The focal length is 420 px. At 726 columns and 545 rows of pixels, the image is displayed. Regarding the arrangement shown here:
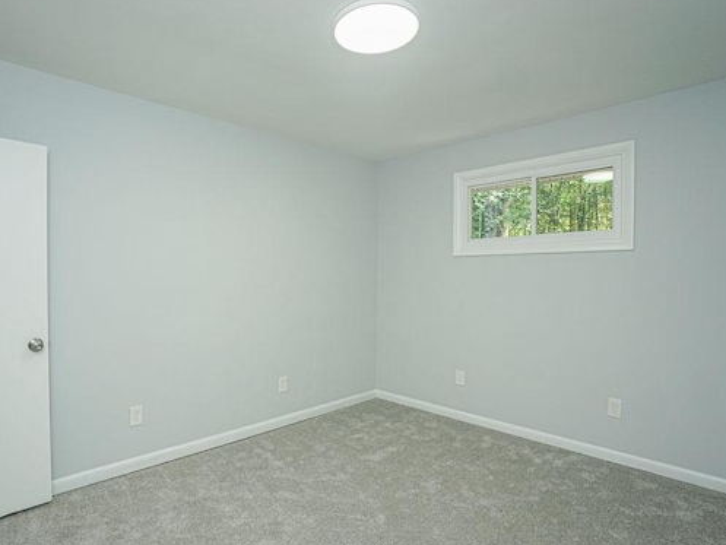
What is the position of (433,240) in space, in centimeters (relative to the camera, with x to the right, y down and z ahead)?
(63, -30, 398)

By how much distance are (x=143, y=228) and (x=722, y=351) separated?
362 cm

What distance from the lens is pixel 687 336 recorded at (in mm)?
2778

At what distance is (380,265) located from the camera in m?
4.40

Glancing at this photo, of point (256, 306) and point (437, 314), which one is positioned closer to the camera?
point (256, 306)

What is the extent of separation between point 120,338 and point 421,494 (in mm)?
2068

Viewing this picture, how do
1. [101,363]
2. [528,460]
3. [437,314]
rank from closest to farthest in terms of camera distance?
[101,363], [528,460], [437,314]

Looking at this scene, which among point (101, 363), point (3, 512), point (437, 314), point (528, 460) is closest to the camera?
point (3, 512)

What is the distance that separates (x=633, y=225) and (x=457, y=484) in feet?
6.65

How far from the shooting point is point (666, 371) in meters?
2.85

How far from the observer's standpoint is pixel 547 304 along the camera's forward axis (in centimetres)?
334

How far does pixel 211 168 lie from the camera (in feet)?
9.91

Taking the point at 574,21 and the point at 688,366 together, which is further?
the point at 688,366

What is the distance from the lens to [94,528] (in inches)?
77.4

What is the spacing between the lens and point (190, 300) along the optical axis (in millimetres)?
2912

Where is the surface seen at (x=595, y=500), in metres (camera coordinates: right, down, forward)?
(1.29, 1.28, 2.47)

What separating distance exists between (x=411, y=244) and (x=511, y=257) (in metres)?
0.97

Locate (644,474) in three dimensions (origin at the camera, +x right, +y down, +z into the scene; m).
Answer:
(1.78, 1.28, 2.83)

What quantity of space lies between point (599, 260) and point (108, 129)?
3.37 metres

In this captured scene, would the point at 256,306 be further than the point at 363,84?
Yes

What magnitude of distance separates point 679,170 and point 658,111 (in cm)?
40

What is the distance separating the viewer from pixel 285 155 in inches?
139

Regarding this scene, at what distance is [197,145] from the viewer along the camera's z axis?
2.95m
